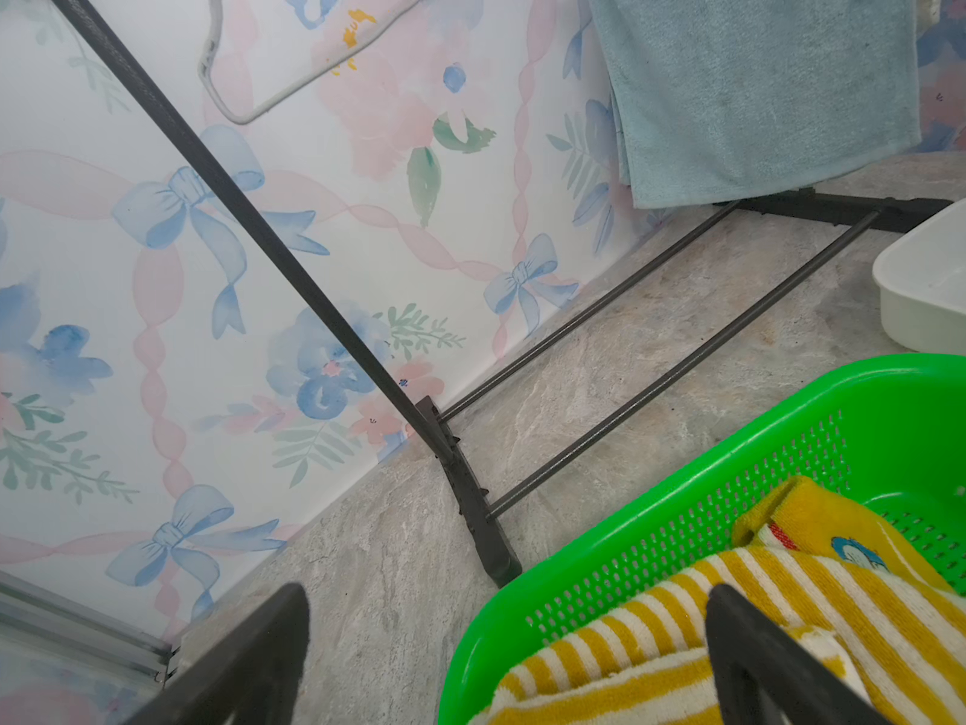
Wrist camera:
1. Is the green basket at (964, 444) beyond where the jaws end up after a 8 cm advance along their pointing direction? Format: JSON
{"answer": true}
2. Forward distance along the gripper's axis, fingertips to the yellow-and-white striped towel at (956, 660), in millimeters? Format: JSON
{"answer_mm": 36}
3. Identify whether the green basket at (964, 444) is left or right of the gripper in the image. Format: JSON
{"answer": "right"}
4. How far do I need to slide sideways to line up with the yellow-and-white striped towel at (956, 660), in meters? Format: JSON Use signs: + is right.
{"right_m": 0.182}
